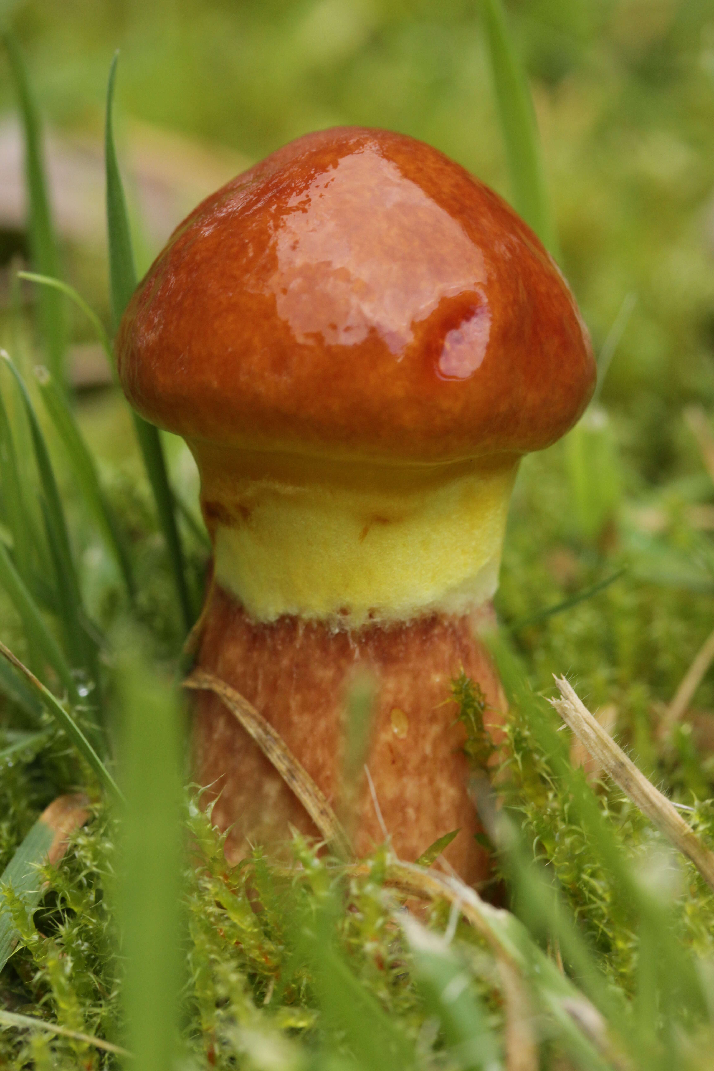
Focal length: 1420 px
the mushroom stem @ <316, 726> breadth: 0.9 inches
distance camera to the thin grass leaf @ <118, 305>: 5.4 inches
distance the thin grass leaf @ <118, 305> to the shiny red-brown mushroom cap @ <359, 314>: 1.5 inches
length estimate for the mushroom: 2.3 inches
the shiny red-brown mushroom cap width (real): 1.4 inches
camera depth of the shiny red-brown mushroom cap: 4.2 inches
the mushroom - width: 1.3 inches
